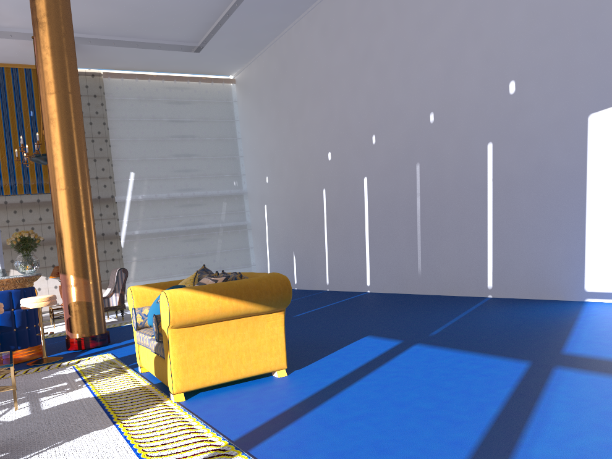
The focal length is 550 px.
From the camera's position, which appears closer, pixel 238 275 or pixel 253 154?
pixel 238 275

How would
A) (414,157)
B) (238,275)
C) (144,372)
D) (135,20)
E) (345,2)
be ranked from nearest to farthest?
1. (238,275)
2. (144,372)
3. (414,157)
4. (345,2)
5. (135,20)

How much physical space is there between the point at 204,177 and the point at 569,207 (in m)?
9.96

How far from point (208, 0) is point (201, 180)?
4.85 metres

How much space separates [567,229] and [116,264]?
1042 centimetres

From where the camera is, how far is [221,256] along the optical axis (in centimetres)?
1457

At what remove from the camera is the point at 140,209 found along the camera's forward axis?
13.7 metres

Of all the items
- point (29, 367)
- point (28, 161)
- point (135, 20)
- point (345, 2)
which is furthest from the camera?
point (28, 161)

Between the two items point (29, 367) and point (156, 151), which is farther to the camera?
point (156, 151)

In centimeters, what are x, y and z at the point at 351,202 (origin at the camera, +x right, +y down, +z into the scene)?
(88, -53, 1062)

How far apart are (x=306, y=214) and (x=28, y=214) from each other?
6.37 meters

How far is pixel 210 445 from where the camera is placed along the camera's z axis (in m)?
3.01

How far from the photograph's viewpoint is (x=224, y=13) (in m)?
11.6

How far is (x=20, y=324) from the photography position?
22.1ft

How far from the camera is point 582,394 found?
3.16m

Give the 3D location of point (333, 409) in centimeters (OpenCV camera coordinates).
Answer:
(17, 113, 342)

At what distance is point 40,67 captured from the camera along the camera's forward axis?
7.26m

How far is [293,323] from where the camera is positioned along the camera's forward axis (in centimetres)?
740

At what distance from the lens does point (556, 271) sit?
22.2ft

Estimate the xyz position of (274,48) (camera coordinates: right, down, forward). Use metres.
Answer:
(-0.75, -4.24, 12.91)

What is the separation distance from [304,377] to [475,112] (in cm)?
498

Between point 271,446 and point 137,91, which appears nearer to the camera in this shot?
point 271,446

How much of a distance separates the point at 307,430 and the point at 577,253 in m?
4.74
